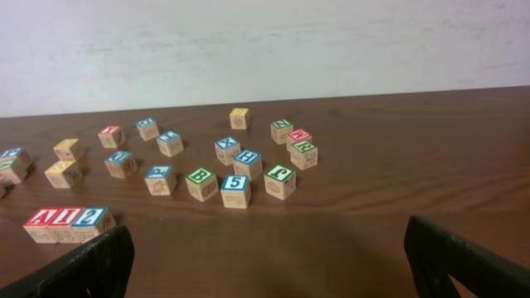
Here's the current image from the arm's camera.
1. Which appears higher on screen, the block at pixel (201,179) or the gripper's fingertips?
The block at pixel (201,179).
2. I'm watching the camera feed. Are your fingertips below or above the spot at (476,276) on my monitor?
Above.
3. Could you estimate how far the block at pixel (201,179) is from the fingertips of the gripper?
Around 26.4 cm.
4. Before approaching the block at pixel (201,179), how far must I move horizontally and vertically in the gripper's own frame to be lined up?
Left: 8.0 cm and down: 11.0 cm.
